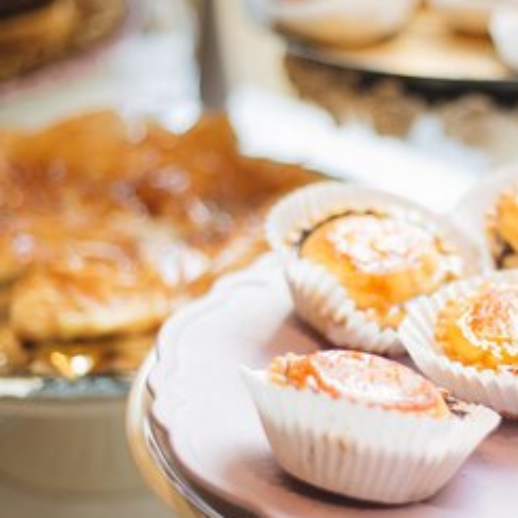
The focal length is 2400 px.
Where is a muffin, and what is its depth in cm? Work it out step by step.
Pixel: (364, 425)
Edges: (251, 393), (470, 453)
Apparent size = √((470 - 251)² + (453 - 393)²) = 227 px
Actual size ≈ 7.1 cm
Distance from the camera = focal length × actual size / apparent size = 2400 × 7.1 / 227 = 75.1 cm
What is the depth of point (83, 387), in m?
1.01
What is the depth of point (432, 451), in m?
0.74
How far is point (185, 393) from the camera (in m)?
0.81
